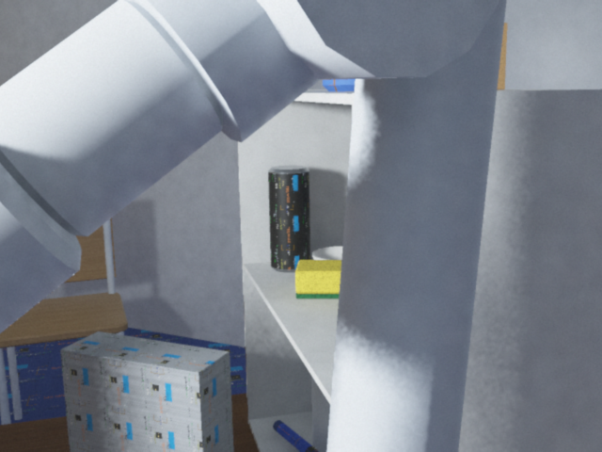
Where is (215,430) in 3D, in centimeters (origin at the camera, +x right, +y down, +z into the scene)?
(-8.4, 20.2, 67.9)

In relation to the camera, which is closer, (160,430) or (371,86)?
(371,86)

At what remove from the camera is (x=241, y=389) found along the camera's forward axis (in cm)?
288.2

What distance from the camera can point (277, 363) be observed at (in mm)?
975

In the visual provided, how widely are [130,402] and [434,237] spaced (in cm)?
45.5

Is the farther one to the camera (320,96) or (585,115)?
(320,96)

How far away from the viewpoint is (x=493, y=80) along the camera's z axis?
338 mm

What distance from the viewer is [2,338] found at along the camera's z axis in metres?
2.229

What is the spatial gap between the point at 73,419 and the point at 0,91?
56.8cm

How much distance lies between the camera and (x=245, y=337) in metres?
0.957

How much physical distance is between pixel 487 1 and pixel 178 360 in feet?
1.693

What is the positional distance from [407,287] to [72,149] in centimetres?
18.0

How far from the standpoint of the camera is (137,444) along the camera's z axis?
0.691 m

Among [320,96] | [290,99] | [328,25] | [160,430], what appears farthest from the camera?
[160,430]

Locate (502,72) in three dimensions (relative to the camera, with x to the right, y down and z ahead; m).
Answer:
(0.167, -0.127, 0.562)

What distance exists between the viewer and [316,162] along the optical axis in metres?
0.933

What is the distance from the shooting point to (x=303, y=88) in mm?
257
